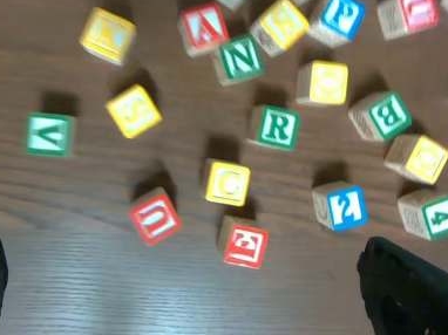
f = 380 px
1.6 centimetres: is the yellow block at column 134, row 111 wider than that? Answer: Yes
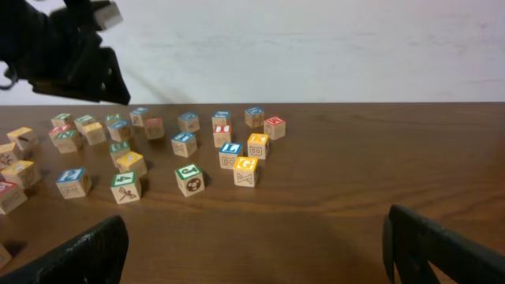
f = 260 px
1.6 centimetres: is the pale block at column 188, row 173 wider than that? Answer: Yes
